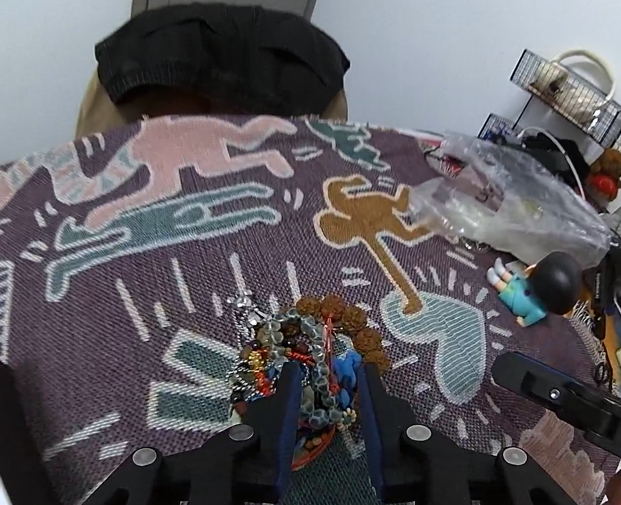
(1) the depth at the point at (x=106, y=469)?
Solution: That's 12.6cm.
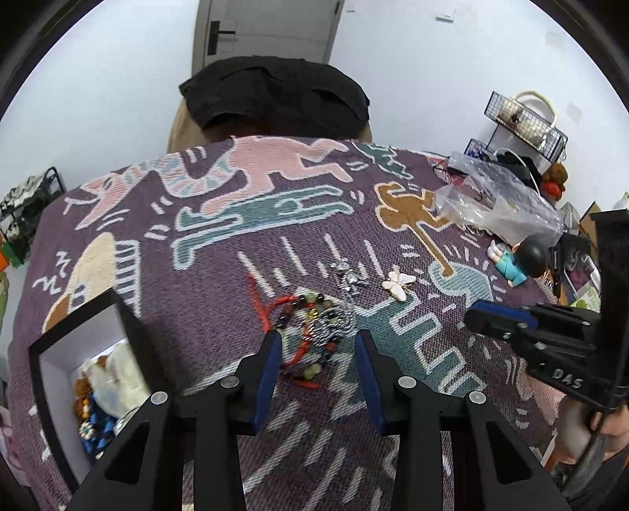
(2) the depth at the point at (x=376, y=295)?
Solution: That's 23.1cm.
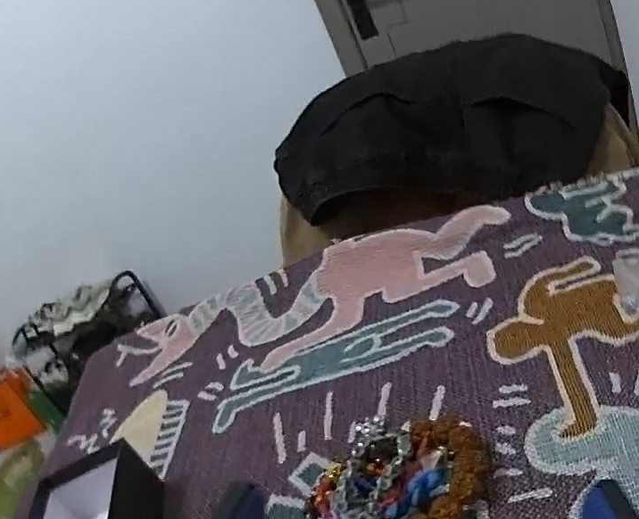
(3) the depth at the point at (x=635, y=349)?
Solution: That's 32.6cm.
